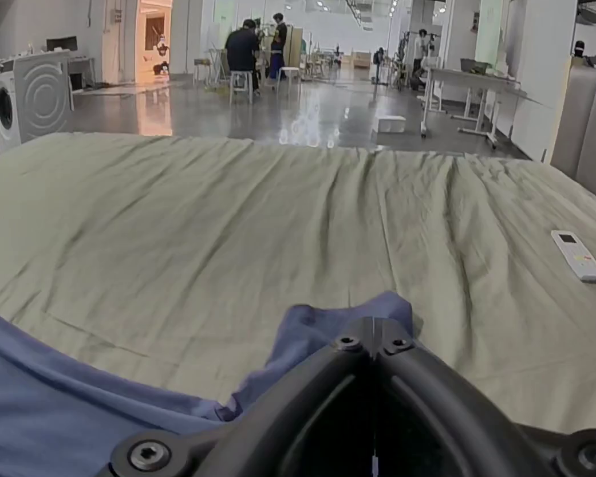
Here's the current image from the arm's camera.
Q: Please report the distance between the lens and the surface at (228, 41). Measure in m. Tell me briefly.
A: Maybe 3.75 m.
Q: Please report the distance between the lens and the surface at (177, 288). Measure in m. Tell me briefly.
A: Maybe 0.40 m.
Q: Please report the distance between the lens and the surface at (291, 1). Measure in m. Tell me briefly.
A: Maybe 5.95 m.
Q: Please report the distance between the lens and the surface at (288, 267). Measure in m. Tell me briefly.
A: Maybe 0.44 m.
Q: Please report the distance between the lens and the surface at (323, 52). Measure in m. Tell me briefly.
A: Maybe 6.16 m.
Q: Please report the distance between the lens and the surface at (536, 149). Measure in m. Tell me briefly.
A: Maybe 2.19 m.
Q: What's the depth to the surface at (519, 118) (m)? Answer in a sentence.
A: It's about 2.53 m away.
